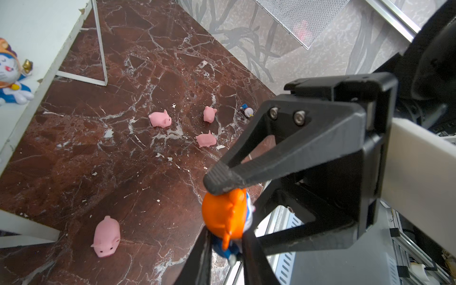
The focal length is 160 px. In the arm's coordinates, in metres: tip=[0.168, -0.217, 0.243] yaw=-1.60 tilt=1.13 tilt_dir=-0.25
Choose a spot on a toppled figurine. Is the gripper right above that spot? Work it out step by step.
Toppled figurine: pixel (206, 140)
Going straight down, the gripper lands at: (225, 234)
Gap right in the picture ≈ 0.049 m (measured in the arm's xy plane; from this camera angle, the point appears left of the landing spot)
Gap up in the picture ≈ 0.218 m
Picture right, in the arm's axes = (cos(yaw), sin(yaw)) = (cos(-1.60), sin(-1.60)) = (-0.029, -1.000)
Picture up, in the arm's axes = (-sin(yaw), cos(yaw)) = (1.000, -0.029)
Move = gap right × picture right + gap up × picture up = 0.049 × (-0.029, -1.000) + 0.218 × (1.000, -0.029) = (0.217, -0.055) m
New position = tip + move = (0.168, -0.217) + (0.217, -0.055) = (0.385, -0.272) m
Length of the move = √(0.217² + (-0.055)²) = 0.224 m
Lined up (within 0.02 m)? 0.224 ≥ 0.02, so no
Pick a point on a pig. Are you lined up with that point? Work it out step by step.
Pig: pixel (106, 239)
Going straight down, the gripper lands at: (225, 234)
Gap right in the picture ≈ -0.087 m
Gap up in the picture ≈ 0.015 m (measured in the arm's xy plane; from this camera angle, the point appears below the landing spot)
Picture right, in the arm's axes = (cos(yaw), sin(yaw)) = (cos(-1.60), sin(-1.60)) = (-0.029, -1.000)
Picture up, in the arm's axes = (-sin(yaw), cos(yaw)) = (1.000, -0.029)
Move = gap right × picture right + gap up × picture up = -0.087 × (-0.029, -1.000) + 0.015 × (1.000, -0.029) = (0.018, 0.087) m
New position = tip + move = (0.168, -0.217) + (0.018, 0.087) = (0.186, -0.130) m
Length of the move = √(0.018² + 0.087²) = 0.089 m
Lined up (within 0.02 m)? 0.089 ≥ 0.02, so no
